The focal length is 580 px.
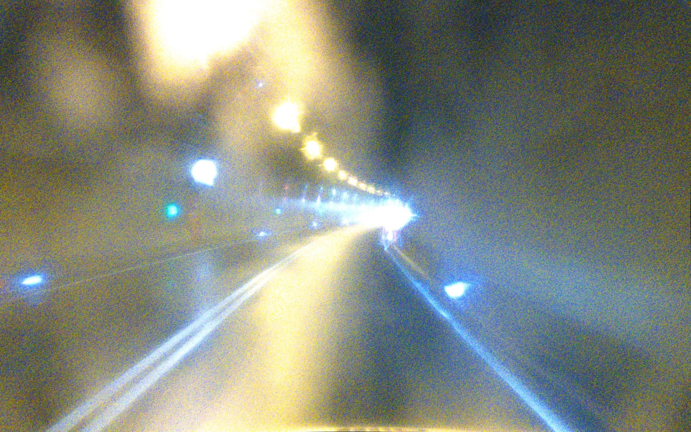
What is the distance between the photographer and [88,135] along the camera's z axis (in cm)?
1569

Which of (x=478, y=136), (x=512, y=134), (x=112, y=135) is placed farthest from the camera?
(x=112, y=135)

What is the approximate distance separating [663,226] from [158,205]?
18.8m

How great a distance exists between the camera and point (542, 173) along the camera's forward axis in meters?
9.94

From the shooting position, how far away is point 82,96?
1479 cm

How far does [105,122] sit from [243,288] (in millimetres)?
8031

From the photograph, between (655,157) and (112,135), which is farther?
(112,135)

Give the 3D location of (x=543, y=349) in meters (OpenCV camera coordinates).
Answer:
(2.00, 1.36, 6.03)

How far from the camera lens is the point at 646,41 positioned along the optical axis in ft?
20.6

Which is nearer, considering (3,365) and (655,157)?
(3,365)

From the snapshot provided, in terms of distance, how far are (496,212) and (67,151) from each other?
10.7m

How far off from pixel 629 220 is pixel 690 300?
1.46 metres

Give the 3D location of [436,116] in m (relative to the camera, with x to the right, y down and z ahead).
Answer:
(2.78, -2.99, 18.94)

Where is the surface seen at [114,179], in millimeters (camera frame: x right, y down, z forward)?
(-7209, -956, 17722)

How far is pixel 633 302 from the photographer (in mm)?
6535

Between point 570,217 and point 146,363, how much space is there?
619 cm

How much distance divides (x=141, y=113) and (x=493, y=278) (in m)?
12.3

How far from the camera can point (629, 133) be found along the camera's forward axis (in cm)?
692

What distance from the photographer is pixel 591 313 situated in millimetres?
7443

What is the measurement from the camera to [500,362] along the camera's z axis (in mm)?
6203

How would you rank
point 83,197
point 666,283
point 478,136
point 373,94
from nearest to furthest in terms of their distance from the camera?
1. point 666,283
2. point 478,136
3. point 83,197
4. point 373,94

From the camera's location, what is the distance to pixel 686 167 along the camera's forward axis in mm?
5726

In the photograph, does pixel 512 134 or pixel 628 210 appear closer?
pixel 628 210
